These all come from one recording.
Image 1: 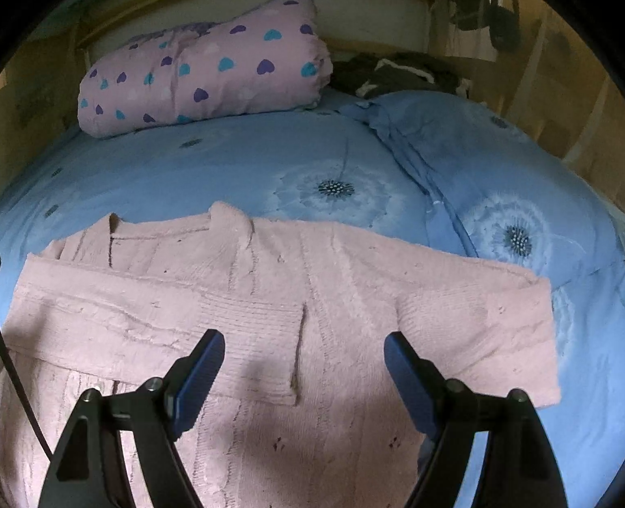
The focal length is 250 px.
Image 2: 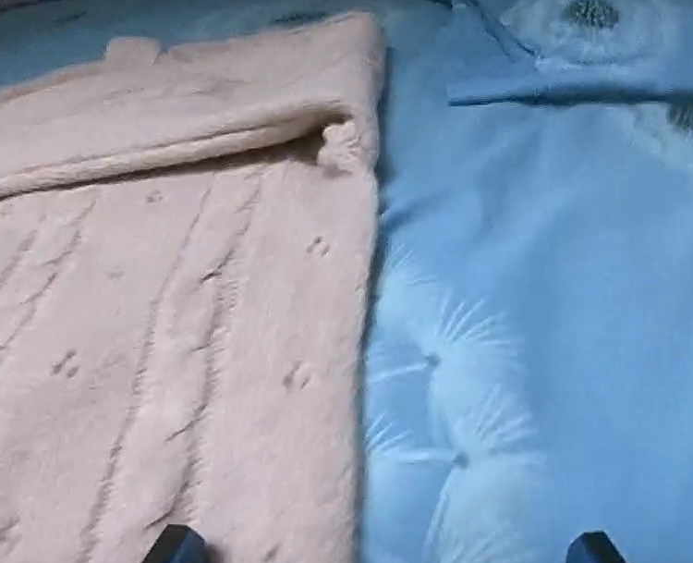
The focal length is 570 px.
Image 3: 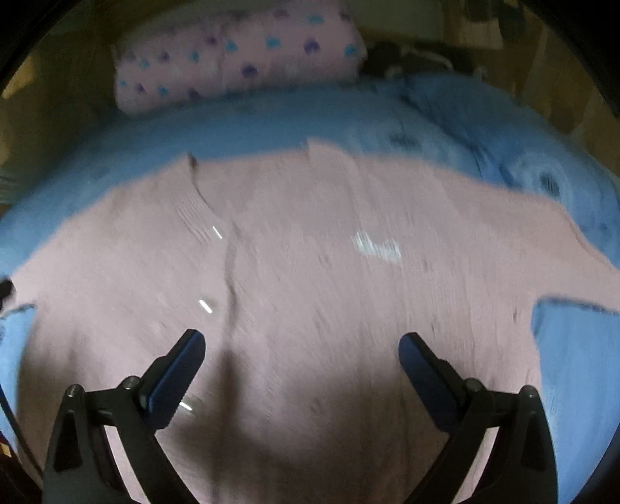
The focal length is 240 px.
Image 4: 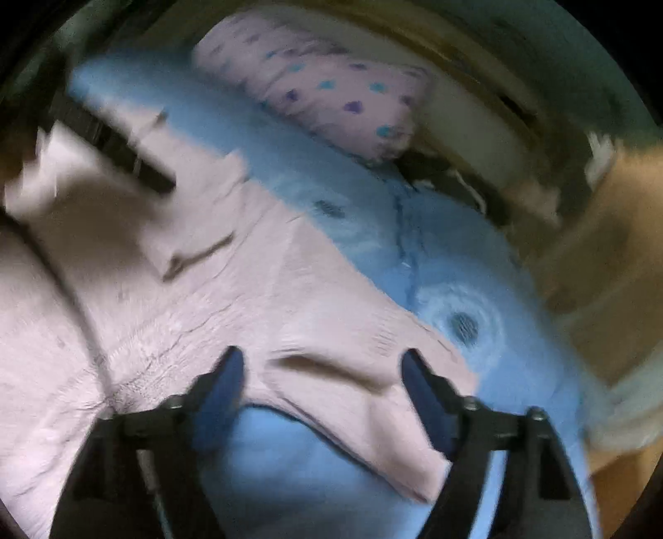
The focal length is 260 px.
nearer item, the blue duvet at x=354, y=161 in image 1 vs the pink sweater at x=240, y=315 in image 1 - The pink sweater.
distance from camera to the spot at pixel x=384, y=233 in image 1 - 0.257m.
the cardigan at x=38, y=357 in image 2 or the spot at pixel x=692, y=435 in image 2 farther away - The cardigan at x=38, y=357 in image 2.
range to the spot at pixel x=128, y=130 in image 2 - 0.267m.
